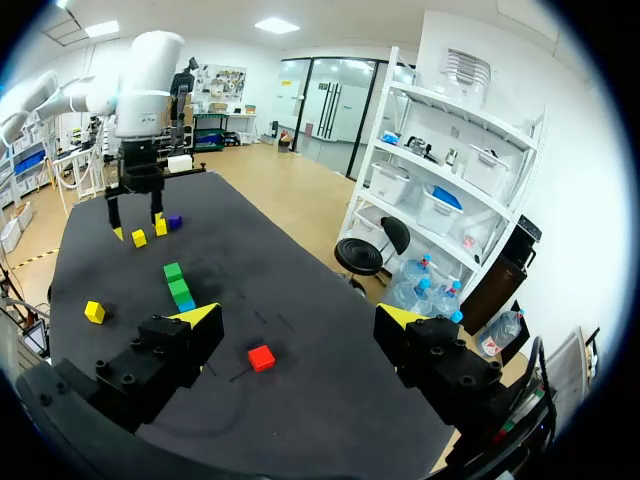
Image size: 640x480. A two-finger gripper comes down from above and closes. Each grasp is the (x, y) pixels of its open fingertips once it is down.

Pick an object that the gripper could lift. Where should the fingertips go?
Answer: [[245, 367], [276, 355]]

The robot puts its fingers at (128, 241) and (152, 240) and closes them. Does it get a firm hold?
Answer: Yes

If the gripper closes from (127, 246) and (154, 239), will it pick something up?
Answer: Yes

